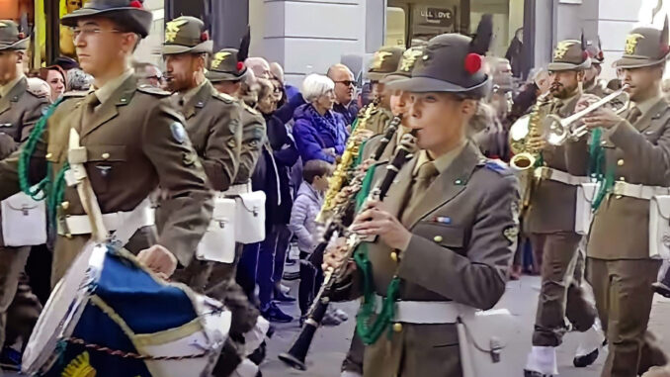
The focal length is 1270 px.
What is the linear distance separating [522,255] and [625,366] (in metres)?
5.56

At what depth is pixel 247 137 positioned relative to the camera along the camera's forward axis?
8203mm

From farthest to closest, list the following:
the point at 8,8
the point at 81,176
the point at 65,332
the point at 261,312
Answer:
the point at 8,8
the point at 261,312
the point at 81,176
the point at 65,332

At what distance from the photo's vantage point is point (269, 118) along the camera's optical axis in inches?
401

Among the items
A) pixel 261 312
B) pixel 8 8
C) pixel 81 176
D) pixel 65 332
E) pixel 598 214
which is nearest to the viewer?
pixel 65 332

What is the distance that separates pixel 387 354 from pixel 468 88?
934 millimetres

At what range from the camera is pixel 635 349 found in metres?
7.11

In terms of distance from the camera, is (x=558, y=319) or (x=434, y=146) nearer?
(x=434, y=146)

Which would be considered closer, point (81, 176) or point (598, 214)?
point (81, 176)

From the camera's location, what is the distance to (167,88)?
750 centimetres

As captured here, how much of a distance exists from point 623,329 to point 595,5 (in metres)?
11.9

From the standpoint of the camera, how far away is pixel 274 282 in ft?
34.7

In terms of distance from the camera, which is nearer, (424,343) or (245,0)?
(424,343)

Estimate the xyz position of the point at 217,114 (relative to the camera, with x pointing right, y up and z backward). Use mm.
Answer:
(-677, 428, -7359)

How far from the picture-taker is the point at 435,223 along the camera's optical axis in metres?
4.20

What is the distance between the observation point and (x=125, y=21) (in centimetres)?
484

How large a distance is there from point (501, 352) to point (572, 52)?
5.06 meters

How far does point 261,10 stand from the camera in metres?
16.6

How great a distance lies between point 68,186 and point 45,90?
3.88 metres

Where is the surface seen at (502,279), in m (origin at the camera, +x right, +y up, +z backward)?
(0.54, -0.29, -4.11)

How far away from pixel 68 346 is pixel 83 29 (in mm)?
1391

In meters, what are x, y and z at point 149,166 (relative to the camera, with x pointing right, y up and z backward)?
(-0.72, 0.08, -4.96)

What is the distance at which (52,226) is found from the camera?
532 cm
